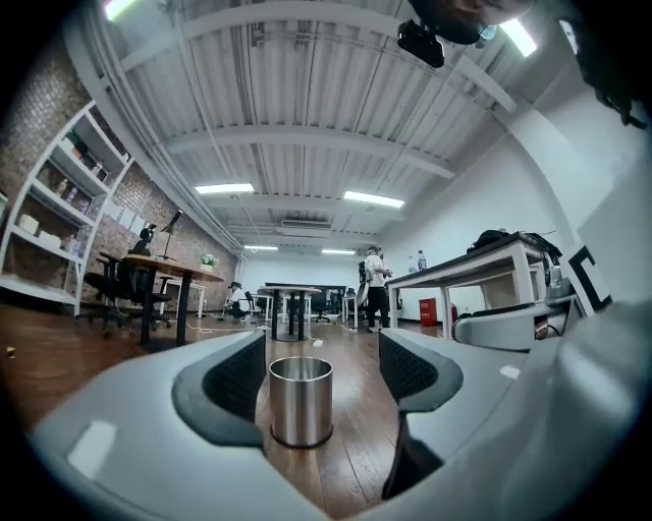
### How far does the point at x=440, y=208 lie from the point of view of this shot?
2.71 meters

### What's the as-the-crow-flies distance from the point at x=440, y=208 to the point at x=243, y=218?
5.04 meters

### Tell me if the point at x=419, y=292 is beyond 1.5 meters from the camera. Answer yes or no.
Yes

### For this image, determine the depth of the point at x=243, y=218.
4.16 meters

### What's the camera's distance to the point at x=405, y=213?
3.84 meters

### Seen from the camera, which is farther off, the point at x=394, y=214 or the point at x=363, y=331?
The point at x=394, y=214

### The point at x=394, y=214 is how far from the point at x=405, y=213?
0.40 meters

### Say the depth of the point at x=410, y=222.
3.77 meters

